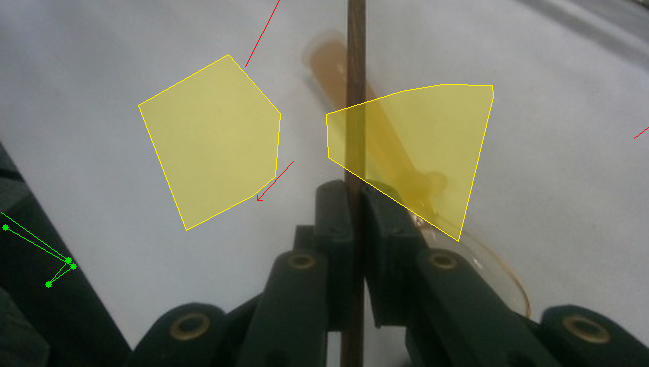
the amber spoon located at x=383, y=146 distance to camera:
5.3 inches
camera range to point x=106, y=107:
6.3 inches
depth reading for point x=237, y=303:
5.0 inches
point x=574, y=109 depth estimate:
5.3 inches
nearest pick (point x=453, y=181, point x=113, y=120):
Point x=453, y=181
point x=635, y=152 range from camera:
5.0 inches
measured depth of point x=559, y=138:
5.2 inches
